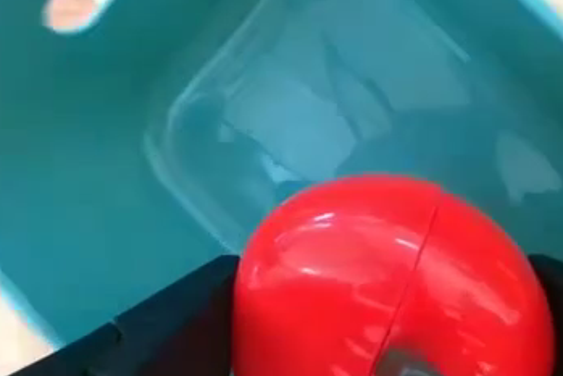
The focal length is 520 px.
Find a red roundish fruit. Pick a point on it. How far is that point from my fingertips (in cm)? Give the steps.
Where the fingertips would meet: at (389, 284), depth ~ 11.0 cm
Red roundish fruit: at (384, 325), depth ~ 7.8 cm
Ahead = object depth - fingertip depth = 7.8 - 11.0 = -3.2 cm
Right of the fingertips ~ -0.4 cm
Down from the fingertips ~ 0.1 cm
Straight-line distance = sqrt(ahead**2 + right**2 + down**2) = sqrt((-3.2)**2 + (-0.4)**2 + 0.1**2) = 3.2 cm
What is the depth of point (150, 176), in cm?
13.7
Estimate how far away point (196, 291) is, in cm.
8.7
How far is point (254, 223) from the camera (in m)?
0.138
